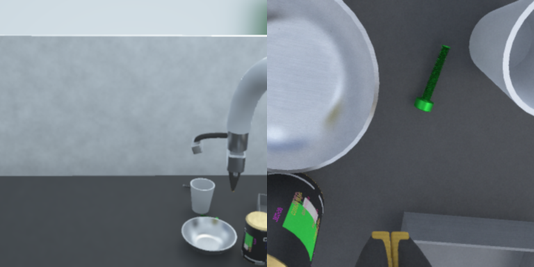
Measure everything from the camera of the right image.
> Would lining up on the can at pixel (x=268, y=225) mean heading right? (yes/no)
No
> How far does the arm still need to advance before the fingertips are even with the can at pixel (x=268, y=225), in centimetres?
The can at pixel (x=268, y=225) is 5.1 cm ahead.
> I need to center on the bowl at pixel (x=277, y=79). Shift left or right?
Left, I think.
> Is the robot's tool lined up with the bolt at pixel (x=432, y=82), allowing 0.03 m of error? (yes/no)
No
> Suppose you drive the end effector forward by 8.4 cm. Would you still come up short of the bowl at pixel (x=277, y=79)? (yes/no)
Yes
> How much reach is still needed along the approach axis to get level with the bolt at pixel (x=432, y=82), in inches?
4.8 in ahead.
